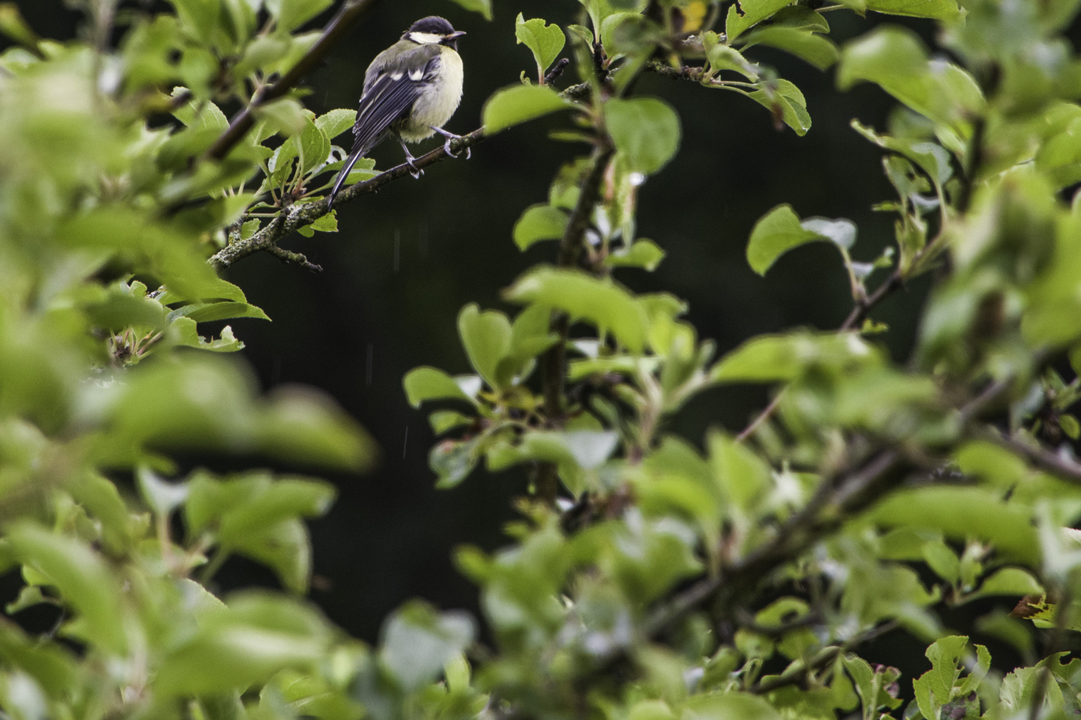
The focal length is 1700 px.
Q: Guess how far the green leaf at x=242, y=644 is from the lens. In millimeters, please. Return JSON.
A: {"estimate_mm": 574}
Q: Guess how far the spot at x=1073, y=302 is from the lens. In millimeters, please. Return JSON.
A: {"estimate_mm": 589}
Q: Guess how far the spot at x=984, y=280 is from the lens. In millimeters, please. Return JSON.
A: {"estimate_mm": 582}
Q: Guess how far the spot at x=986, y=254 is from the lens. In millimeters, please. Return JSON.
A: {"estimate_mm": 582}
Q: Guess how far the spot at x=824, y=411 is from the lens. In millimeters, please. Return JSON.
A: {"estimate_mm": 606}
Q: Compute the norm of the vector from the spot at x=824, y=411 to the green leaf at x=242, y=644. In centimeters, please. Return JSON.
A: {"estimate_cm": 22.0}
